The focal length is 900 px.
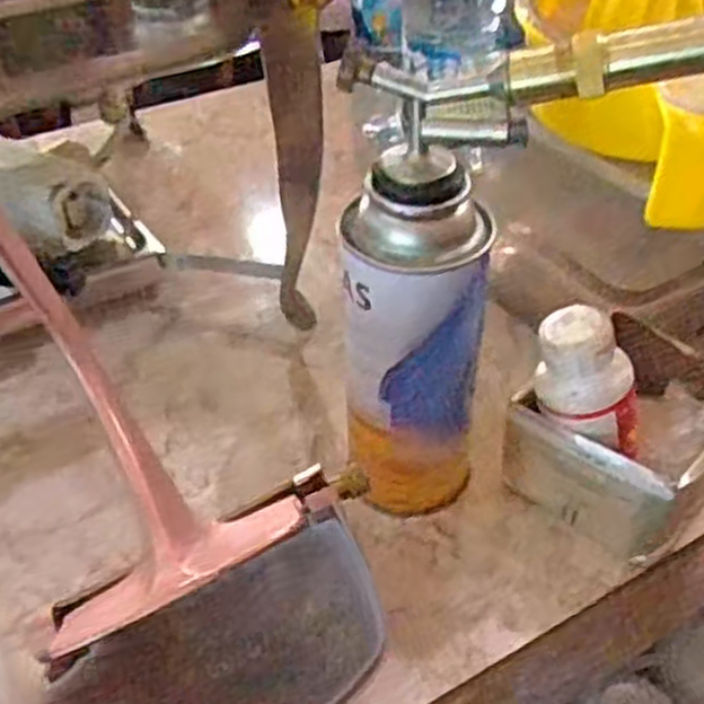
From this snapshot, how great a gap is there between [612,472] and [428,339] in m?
0.11

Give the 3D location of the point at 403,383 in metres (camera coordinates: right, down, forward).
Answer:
(0.024, 0.014, 0.410)

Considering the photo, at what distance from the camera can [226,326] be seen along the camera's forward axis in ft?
1.94

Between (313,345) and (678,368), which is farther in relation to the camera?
(313,345)

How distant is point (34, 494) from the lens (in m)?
0.49

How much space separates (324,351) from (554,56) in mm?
275

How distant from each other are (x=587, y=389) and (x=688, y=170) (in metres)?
0.11

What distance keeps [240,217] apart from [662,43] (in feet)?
1.36

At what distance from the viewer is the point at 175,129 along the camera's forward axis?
79.3 centimetres

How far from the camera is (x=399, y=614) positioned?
1.407ft

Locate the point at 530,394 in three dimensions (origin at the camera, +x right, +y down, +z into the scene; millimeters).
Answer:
(87, 21, 433)

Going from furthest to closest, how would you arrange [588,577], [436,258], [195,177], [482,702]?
[195,177]
[482,702]
[588,577]
[436,258]

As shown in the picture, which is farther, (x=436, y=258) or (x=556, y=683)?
(x=556, y=683)

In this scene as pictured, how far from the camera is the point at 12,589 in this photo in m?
0.44

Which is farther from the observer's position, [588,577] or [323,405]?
[323,405]

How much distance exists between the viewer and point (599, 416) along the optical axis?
0.41m

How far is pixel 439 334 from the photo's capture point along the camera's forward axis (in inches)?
15.72

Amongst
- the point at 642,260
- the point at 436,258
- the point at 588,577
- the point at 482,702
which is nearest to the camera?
the point at 436,258

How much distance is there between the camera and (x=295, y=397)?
1.769 ft

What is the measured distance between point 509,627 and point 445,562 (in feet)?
0.17

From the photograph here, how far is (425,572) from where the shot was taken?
1.463 feet

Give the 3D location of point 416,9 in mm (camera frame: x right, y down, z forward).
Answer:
(40, -205, 556)

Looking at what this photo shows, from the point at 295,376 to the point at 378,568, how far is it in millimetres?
149
